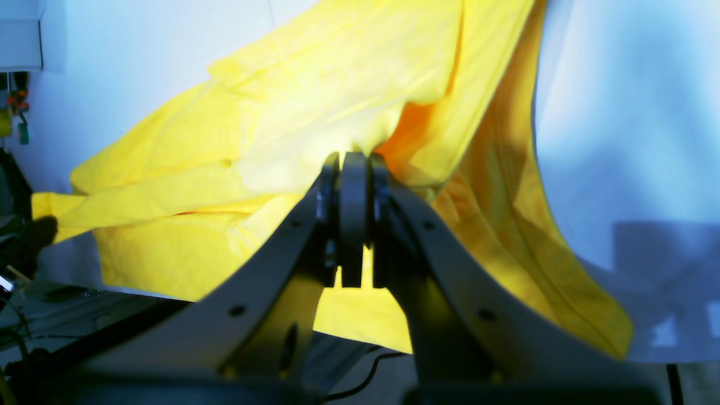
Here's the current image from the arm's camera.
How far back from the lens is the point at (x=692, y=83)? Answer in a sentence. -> Along the camera's viewing axis, the point at (x=692, y=83) is 0.128m out.
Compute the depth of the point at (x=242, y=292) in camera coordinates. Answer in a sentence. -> Along the camera's viewing axis, the point at (x=242, y=292) is 0.063m out.
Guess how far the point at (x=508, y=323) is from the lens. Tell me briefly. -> From the lens, the point at (x=508, y=323) is about 0.056m away.
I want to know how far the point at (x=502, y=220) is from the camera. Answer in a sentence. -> The picture puts the point at (x=502, y=220) at a depth of 0.156m.
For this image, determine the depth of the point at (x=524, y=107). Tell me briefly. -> The point at (x=524, y=107) lies at roughly 0.162m from the camera.
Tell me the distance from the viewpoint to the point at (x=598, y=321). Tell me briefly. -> From the lens, the point at (x=598, y=321) is about 0.155m away.
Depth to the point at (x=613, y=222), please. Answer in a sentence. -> Relative to the camera, the point at (x=613, y=222) sits at a depth of 0.152m.
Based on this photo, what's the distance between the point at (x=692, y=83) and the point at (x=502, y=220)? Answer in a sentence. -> The distance of the point at (x=692, y=83) from the point at (x=502, y=220) is about 0.095m.
